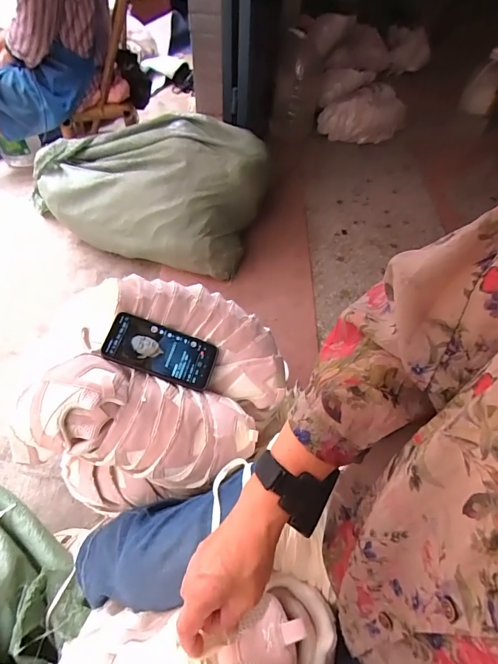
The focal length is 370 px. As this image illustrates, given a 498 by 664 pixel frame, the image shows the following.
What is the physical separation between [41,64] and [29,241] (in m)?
0.616

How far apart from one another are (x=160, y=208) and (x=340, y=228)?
74.2 cm

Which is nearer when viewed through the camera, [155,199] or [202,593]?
[202,593]

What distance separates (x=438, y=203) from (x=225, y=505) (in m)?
1.572

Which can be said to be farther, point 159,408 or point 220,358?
point 220,358

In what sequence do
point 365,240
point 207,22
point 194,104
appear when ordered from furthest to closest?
point 194,104
point 207,22
point 365,240

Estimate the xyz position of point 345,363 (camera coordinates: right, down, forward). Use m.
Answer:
(0.081, 0.027, 0.314)

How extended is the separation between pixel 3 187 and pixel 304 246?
138.5cm

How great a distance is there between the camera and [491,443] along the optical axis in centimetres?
19.6

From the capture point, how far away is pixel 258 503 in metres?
0.312

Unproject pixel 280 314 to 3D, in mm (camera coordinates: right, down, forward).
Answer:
(100, -54, 1179)

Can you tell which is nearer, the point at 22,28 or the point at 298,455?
the point at 298,455

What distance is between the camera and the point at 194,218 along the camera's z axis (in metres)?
1.086

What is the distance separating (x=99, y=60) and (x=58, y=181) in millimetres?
578

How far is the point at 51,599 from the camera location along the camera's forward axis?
0.624m

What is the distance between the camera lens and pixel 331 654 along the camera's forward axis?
1.145 feet

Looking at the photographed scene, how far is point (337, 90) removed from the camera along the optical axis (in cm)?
204.0

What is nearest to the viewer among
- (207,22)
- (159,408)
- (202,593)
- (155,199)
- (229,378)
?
(202,593)

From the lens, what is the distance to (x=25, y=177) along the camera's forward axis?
1688 millimetres

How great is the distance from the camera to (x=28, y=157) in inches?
66.01

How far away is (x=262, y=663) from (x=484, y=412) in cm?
30.9

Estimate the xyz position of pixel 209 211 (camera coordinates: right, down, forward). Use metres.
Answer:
(-0.115, -0.355, 1.100)

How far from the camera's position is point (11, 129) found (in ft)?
4.910
